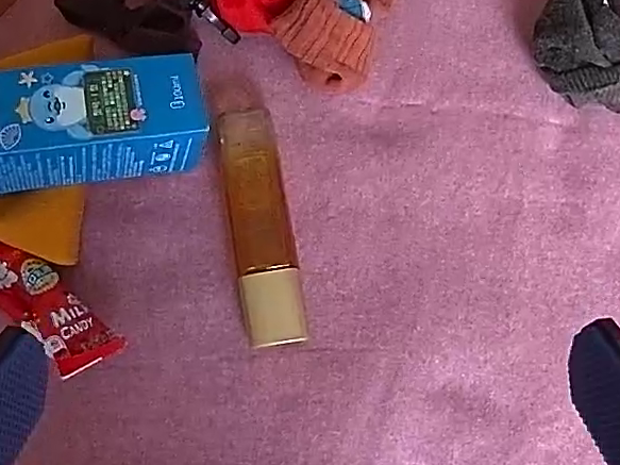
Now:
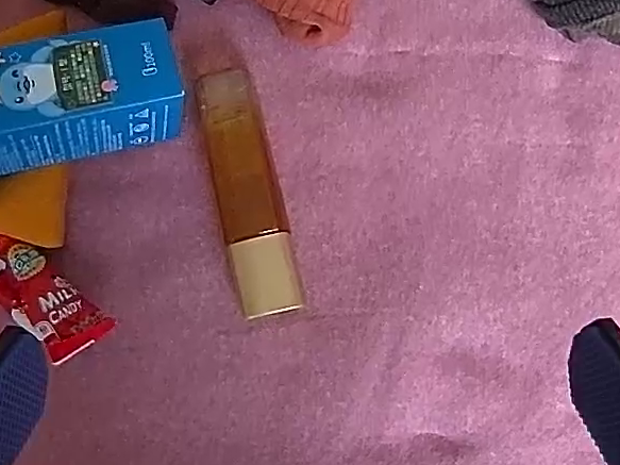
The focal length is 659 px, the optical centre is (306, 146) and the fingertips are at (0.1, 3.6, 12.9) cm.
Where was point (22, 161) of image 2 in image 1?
[45, 179]
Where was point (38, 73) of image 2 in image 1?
[69, 96]
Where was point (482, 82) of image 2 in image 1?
[486, 138]
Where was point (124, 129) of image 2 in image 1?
[147, 157]
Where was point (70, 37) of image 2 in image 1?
[102, 64]
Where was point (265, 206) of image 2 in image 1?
[277, 241]
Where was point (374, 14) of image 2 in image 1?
[389, 66]
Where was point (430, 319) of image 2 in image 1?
[424, 358]
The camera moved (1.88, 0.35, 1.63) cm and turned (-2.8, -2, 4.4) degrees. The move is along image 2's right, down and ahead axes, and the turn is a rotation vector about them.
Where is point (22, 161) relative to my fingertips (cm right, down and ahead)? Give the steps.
Same point in image 1: (45, 179)
Lens distortion: too large to triangulate
Estimated depth ≈ 29.4 cm
Right of the camera ≈ -13.5 cm
Down from the camera ≈ 0.7 cm
Offset = (right, down, depth) - fingertips = (-13.5, 0.7, 29.4) - (0.1, 3.6, 12.9) = (-13.6, -2.9, 16.5) cm
Between the fingers? no
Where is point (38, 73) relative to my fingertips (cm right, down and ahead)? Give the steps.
Same point in image 1: (69, 96)
Lens distortion: too large to triangulate
Estimated depth ≈ 28.1 cm
Right of the camera ≈ -12.2 cm
Down from the camera ≈ -3.3 cm
Offset = (right, down, depth) - fingertips = (-12.2, -3.3, 28.1) - (0.1, 3.6, 12.9) = (-12.3, -6.9, 15.2) cm
Between the fingers? no
